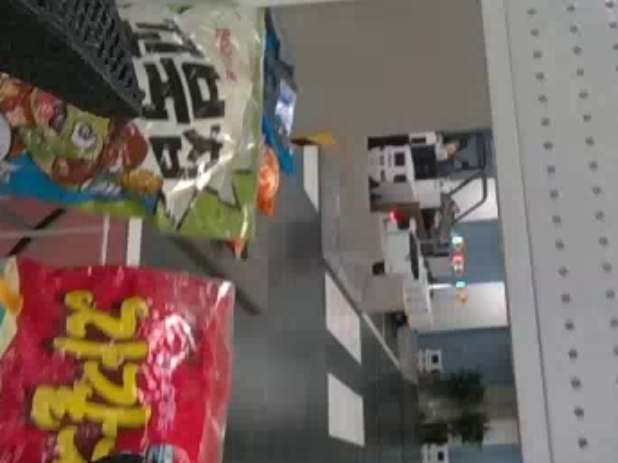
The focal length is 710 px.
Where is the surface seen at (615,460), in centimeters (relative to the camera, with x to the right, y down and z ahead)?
(16.1, 12.2, 34.8)

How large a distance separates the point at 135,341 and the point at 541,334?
21.8 centimetres

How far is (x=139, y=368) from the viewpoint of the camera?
1.232 ft

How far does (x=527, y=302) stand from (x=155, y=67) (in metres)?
0.260

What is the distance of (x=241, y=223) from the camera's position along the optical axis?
47.0 cm

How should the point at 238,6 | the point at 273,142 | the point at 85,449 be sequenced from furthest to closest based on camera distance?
the point at 273,142 > the point at 238,6 > the point at 85,449

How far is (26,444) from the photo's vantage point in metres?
0.343

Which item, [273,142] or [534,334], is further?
[273,142]

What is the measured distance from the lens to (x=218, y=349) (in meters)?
0.432

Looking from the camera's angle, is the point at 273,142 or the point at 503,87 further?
the point at 273,142

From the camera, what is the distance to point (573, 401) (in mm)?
363

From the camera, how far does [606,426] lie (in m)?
0.355

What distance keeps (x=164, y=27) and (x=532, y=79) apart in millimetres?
233

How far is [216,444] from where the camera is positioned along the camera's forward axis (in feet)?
1.362

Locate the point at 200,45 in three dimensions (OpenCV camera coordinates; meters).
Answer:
(-0.067, -0.118, 0.476)

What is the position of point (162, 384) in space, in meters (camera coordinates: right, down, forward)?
(-0.075, 0.081, 0.381)

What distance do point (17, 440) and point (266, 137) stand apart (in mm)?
1430

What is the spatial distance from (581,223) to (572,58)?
0.365 ft

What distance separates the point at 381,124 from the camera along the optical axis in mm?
2534

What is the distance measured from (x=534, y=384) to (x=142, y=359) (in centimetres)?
20.8

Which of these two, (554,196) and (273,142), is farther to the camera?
(273,142)

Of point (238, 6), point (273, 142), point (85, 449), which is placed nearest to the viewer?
point (85, 449)

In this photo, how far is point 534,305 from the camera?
38.6cm
